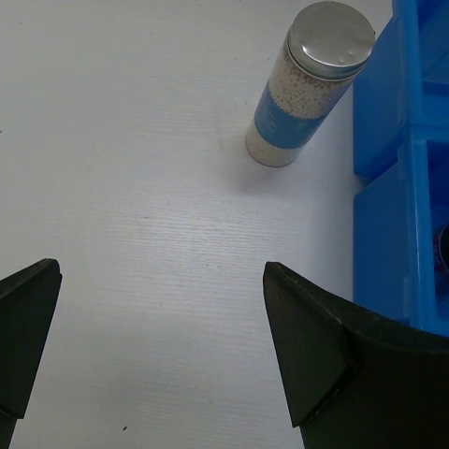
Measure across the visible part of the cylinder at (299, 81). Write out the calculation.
True span ≈ 5.3 cm
Edge pixels: (274, 67), (335, 102)
Apparent span = sqrt((335 - 274)^2 + (102 - 67)^2) = 70 px
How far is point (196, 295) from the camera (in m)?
0.344
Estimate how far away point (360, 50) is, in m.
0.244
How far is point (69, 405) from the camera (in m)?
0.315
